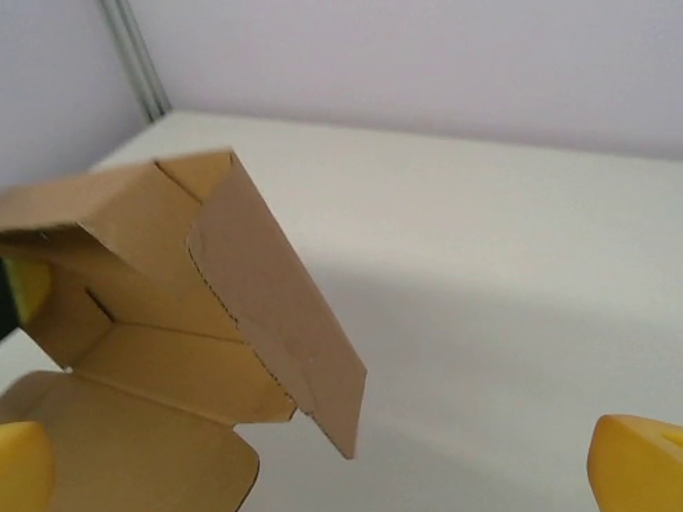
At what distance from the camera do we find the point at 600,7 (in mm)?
484

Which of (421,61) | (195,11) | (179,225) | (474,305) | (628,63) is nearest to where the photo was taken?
(179,225)

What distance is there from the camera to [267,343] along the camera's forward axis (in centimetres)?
16.6

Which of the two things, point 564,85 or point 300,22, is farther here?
point 300,22

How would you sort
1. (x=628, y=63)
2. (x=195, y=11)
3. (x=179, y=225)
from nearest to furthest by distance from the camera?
(x=179, y=225) → (x=628, y=63) → (x=195, y=11)

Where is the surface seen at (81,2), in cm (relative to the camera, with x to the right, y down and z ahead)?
(-35.7, -34.8, 71.0)

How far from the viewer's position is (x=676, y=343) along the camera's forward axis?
38.2cm

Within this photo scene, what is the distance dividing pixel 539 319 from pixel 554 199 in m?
0.158

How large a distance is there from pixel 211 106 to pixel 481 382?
605 mm

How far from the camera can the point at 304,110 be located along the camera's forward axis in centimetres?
72.6

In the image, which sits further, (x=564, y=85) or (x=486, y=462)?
(x=564, y=85)

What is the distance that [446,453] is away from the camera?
34.6 cm

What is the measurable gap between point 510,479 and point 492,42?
0.417 meters

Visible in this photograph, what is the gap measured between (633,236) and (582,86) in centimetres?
16.6

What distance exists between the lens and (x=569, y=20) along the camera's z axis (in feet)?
1.651

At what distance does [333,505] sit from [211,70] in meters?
0.625

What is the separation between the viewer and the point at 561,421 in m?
0.351

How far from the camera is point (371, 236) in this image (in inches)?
20.65

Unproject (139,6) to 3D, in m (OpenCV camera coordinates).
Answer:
(-0.287, -0.356, 0.743)

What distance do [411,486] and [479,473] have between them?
1.63 inches

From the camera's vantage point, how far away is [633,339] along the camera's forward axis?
39.0 centimetres

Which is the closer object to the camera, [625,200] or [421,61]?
[625,200]

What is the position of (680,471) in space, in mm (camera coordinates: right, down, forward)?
(45, 29, 75)
